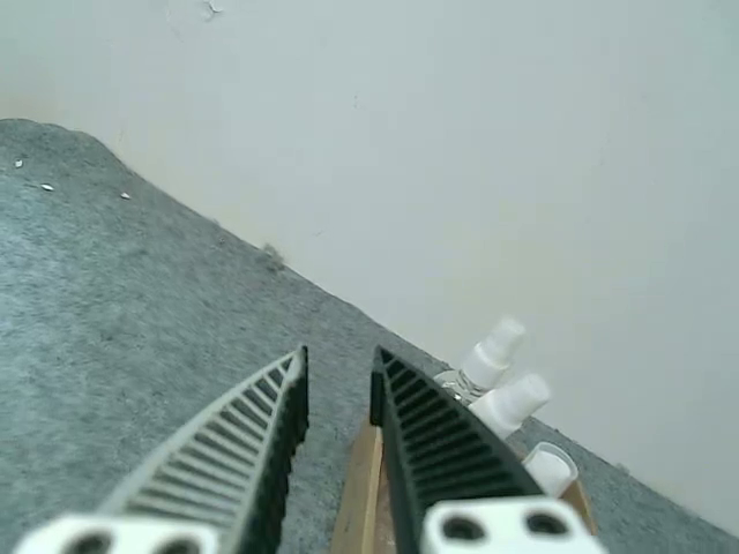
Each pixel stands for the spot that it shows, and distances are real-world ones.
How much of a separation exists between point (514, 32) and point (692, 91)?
153mm

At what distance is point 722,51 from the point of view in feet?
1.360

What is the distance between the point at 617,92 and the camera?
0.444 meters

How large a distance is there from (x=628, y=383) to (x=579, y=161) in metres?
0.238

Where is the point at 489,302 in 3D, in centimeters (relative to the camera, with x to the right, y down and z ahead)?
(13.6, 3.0, 55.2)

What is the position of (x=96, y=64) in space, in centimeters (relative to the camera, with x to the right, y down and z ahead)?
(-28.2, -22.5, 56.3)

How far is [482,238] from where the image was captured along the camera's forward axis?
525mm

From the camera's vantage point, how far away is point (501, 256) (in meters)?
0.527

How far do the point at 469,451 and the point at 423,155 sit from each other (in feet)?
1.456

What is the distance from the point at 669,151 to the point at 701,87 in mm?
55

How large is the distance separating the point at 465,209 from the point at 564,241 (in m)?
0.098

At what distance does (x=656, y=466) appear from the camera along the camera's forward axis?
1.868 feet

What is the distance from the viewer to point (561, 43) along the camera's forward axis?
44.1 centimetres

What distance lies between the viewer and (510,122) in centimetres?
47.4

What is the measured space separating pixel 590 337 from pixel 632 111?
22.0cm

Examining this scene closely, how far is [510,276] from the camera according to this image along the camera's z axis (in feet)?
1.751

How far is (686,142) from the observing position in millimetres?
445

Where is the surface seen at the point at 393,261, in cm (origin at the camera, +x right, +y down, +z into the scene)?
(3.6, -1.4, 56.7)
